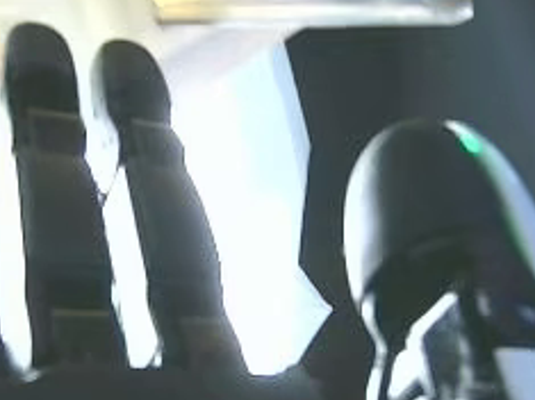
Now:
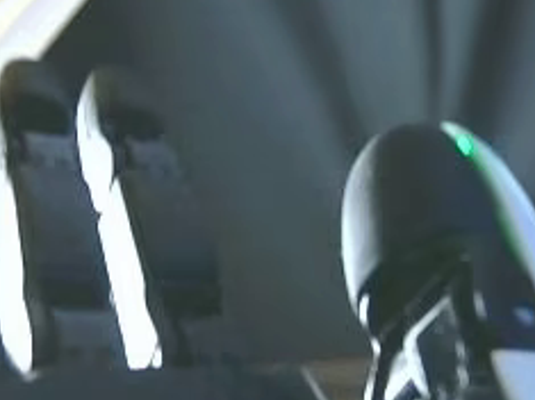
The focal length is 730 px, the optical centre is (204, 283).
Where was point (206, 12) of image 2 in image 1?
[477, 39]
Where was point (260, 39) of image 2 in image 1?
[524, 73]
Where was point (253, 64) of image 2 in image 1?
[512, 96]
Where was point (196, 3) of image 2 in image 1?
[471, 30]
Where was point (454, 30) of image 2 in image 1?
out of view
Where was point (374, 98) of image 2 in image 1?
out of view
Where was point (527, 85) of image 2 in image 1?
out of view
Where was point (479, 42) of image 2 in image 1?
out of view
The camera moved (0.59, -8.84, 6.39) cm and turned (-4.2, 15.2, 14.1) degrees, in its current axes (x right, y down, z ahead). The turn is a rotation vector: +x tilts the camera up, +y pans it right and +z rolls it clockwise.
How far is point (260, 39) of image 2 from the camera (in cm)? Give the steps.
Match in image 1: (524, 73)
Lens distortion: too large to triangulate
Depth ≈ 78.3 cm
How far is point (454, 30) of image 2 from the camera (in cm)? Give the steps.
Match in image 1: out of view, so can't triangulate
Depth ≈ 77.5 cm
